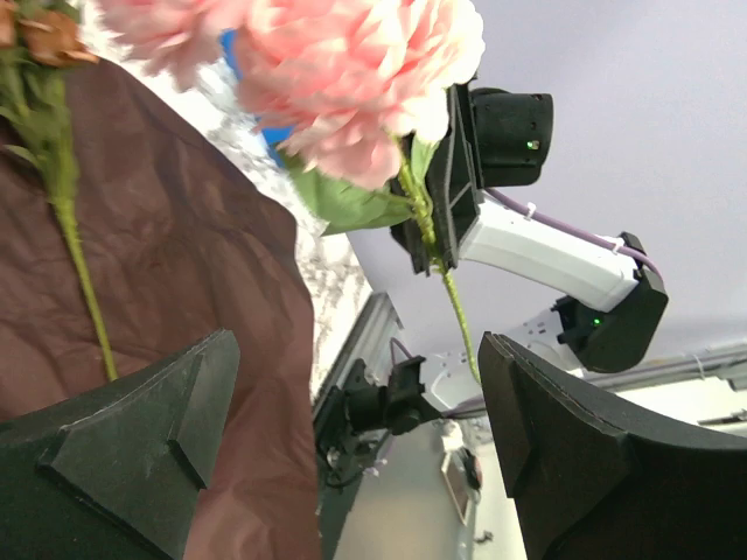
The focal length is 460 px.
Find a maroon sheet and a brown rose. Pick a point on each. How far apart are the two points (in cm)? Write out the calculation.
Maroon sheet: at (190, 250), depth ≈ 48.2 cm
Brown rose: at (50, 34), depth ≈ 34.5 cm
Offset in the image plane ≈ 16.2 cm
Depth offset = 48.2 - 34.5 = 13.7 cm
Distance = √(offset in the image plane² + depth offset²) = √(16.2² + 13.7²) = 21.2 cm
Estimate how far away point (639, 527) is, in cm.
6.3
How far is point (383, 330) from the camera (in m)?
0.89
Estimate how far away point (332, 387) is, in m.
0.67
